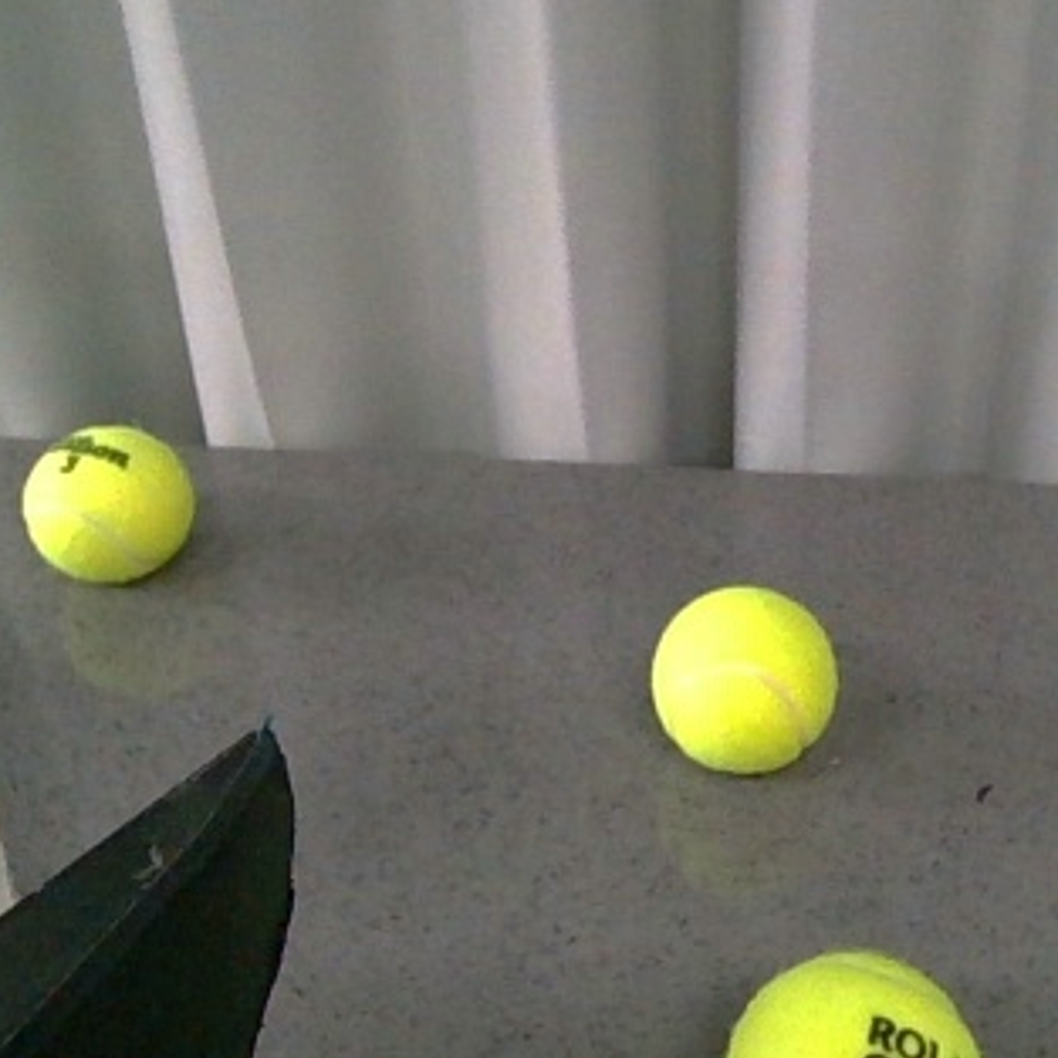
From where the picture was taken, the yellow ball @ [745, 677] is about eighteen inches away.
